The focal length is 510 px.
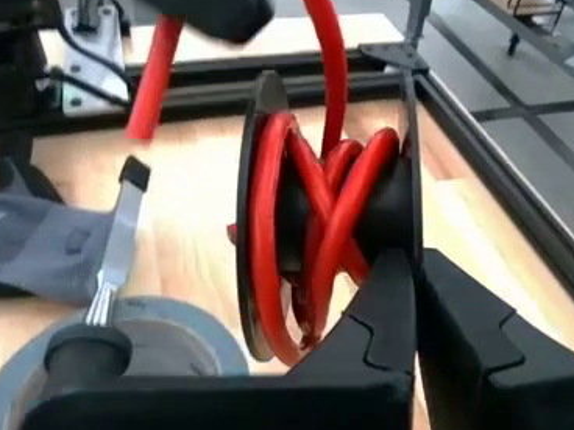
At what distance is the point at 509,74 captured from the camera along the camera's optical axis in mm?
2066

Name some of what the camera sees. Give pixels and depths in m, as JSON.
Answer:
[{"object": "black spool", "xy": [290, 203], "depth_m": 0.114}]

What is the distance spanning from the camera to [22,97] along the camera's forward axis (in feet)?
1.40

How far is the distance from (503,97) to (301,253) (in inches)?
81.72

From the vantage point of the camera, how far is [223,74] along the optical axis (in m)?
0.51

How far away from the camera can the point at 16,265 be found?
1.117 feet

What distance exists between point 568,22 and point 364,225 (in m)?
1.65

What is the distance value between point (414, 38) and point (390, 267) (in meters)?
2.10

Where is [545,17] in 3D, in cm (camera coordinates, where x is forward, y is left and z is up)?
(144.0, -80.2, 61.5)

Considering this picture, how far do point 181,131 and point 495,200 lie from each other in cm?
28.3

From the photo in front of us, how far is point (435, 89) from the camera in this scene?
0.50m

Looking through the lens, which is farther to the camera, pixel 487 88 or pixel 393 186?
pixel 487 88

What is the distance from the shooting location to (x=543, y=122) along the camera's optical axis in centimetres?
182.1

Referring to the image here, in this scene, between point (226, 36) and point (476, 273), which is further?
point (476, 273)

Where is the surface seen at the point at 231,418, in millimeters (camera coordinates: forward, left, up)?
(36, 4, -14)

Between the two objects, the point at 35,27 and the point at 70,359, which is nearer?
the point at 70,359

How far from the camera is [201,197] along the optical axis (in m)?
0.41

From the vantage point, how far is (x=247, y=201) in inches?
4.15
